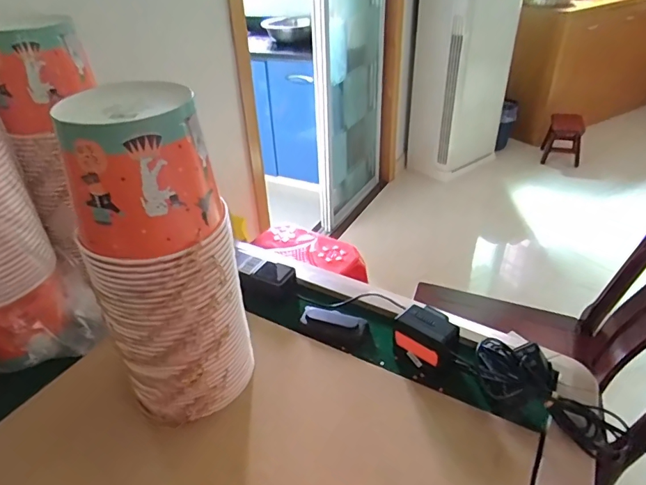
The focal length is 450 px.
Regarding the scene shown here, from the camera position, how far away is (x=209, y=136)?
1.41 metres

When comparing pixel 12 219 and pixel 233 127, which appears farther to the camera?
pixel 233 127

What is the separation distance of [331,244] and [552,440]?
71.1 cm

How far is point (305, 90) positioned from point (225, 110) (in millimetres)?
1115

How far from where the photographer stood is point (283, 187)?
2650 mm

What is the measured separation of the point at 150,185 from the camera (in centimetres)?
40.2

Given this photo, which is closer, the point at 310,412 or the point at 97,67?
the point at 310,412

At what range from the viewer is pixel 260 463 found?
527 mm

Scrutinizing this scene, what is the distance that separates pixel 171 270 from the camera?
444mm

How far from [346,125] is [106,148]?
79.30 inches

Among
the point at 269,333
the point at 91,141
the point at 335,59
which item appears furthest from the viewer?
the point at 335,59

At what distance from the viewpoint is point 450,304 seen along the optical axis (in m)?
1.24

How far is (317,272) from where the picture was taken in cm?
81.1

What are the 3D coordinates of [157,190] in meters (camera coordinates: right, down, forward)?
(-0.153, -0.048, 0.407)

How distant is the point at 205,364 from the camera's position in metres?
0.52

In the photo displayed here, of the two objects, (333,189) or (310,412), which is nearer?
(310,412)

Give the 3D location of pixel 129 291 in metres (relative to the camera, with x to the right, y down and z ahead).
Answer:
(-0.200, 0.051, 0.454)

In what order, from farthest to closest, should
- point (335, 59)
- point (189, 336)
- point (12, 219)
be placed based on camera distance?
point (335, 59) → point (12, 219) → point (189, 336)

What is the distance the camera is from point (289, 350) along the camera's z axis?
0.65 meters

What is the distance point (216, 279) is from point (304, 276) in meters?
0.33

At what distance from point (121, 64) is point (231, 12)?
1.125 ft

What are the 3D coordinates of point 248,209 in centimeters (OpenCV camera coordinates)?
(-25.6, -11.3, 153.4)

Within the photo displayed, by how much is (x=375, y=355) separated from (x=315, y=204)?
1.93 m
